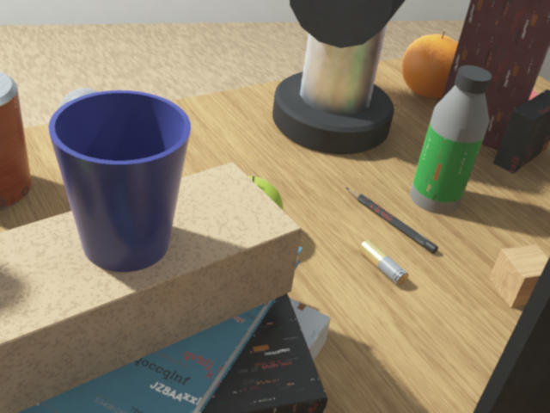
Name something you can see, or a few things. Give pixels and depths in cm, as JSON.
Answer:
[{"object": "battery", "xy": [383, 262], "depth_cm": 58.4}, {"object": "cup", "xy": [121, 192], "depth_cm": 32.9}, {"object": "block", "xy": [517, 273], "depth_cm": 56.0}, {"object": "pencil", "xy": [394, 222], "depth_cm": 64.0}]

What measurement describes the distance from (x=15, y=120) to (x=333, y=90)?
32.5 centimetres

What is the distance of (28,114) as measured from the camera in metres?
2.24

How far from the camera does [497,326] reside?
555mm

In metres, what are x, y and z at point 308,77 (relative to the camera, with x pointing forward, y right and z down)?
(0.727, 0.037, -0.141)

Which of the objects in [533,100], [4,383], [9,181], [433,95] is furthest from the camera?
[433,95]

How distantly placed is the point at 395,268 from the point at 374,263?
0.073ft

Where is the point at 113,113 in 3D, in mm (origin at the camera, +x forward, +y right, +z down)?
(372, -90, -52)

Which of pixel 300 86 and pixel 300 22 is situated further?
pixel 300 86

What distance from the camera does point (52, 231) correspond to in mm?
394

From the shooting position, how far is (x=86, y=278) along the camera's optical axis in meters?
0.37

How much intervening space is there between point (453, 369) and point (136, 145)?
30.1 cm

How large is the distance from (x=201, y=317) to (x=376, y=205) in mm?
293

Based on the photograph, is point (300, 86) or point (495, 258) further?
point (300, 86)

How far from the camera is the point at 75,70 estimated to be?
2.50 meters

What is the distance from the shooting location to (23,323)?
0.34 metres

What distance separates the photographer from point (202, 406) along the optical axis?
0.40 meters

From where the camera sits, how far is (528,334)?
0.28 metres
